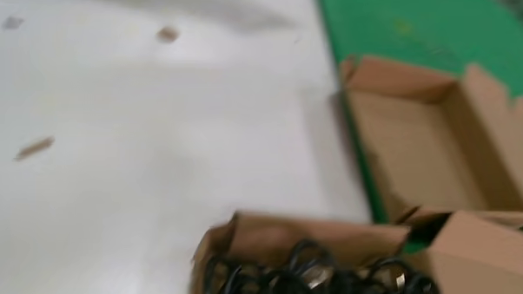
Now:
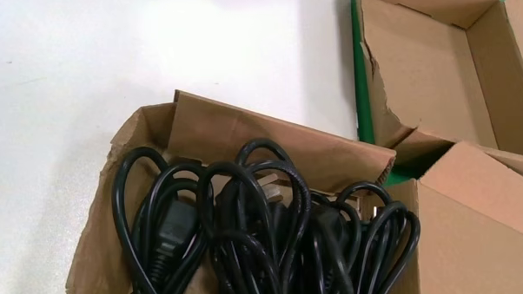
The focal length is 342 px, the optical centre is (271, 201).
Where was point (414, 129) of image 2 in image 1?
[419, 207]
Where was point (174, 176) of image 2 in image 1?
[237, 275]
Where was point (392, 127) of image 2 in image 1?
[400, 205]
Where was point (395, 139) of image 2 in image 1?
[404, 214]
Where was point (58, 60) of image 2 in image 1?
[126, 190]
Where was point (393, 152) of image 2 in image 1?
[407, 228]
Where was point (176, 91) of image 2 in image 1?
[236, 211]
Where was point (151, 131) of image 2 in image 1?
[215, 243]
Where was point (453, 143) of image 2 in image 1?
[451, 213]
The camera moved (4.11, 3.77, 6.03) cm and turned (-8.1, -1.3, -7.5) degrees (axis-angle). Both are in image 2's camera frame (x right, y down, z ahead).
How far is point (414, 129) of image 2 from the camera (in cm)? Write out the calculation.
Same point in image 1: (419, 207)
Lens distortion: small
Without the rotation = (419, 207) rotated by (8.1, 1.3, 7.5) degrees = (430, 179)
Disparity in y = 179 − 129 = 50 px
Pixels from centre = 179 − 201 = -22 px
Depth = (focal length × move down − pixels from centre × move ahead) ÷ disparity = (342 × 3.77 − (-22) × 6.03) ÷ 50 = (1289.34 − (-132.66)) ÷ 50 = 1422 ÷ 50 = 28.4 cm
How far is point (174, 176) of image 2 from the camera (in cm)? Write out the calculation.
Same point in image 1: (237, 275)
Lens distortion: small
Without the rotation = (237, 275) rotated by (8.1, 1.3, 7.5) degrees = (239, 221)
Disparity in x = 239 − 174 = 65 px
Pixels from centre = 239 − 271 = -32 px
Depth = (focal length × move right − pixels from centre × move ahead) ÷ disparity = (342 × 4.11 − (-32) × 6.03) ÷ 65 = (1405.62 − (-192.96)) ÷ 65 = 1598.58 ÷ 65 = 24.6 cm
